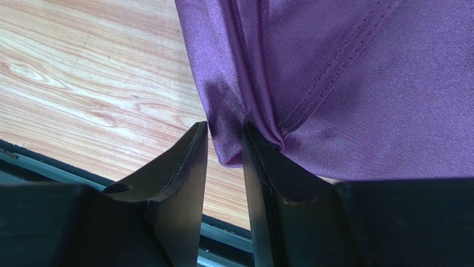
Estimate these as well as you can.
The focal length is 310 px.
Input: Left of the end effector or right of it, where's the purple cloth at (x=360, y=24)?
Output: Right.
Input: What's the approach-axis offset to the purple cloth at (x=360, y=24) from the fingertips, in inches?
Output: About 0.4 in.
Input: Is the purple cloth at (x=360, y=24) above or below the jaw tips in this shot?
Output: Above.
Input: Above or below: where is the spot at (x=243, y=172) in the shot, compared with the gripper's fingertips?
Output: Below.
